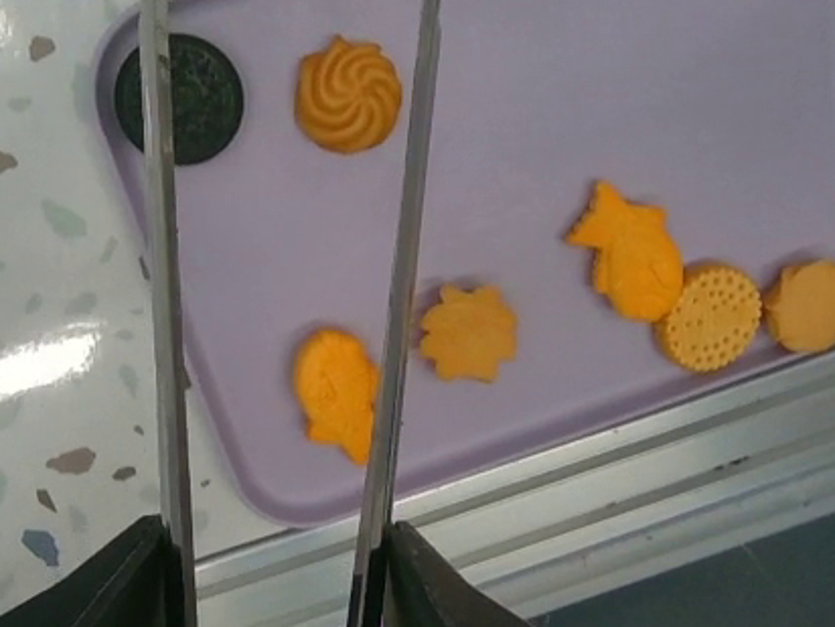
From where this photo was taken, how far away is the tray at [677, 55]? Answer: 0.318 m, roughly.
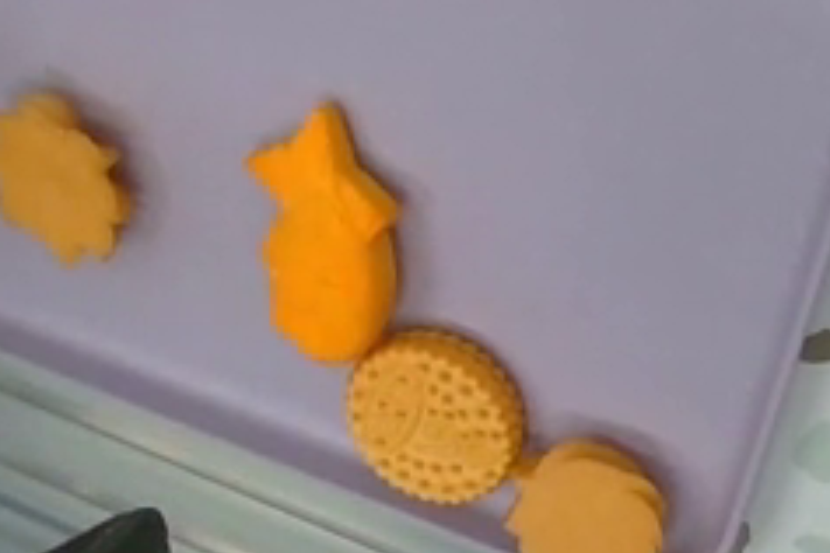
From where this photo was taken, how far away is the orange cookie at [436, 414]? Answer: 0.347 m, roughly.
